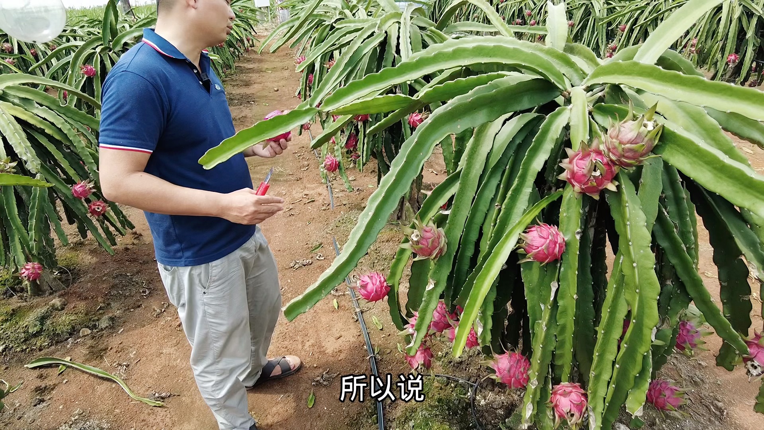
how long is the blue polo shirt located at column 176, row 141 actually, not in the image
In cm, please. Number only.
64.6

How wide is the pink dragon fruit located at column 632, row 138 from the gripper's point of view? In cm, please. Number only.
9.5

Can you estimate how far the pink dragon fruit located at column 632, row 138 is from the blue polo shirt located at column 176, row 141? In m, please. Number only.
1.110

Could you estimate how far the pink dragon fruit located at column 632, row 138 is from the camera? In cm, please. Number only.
92.8

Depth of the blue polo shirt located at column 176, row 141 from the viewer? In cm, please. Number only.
140.8

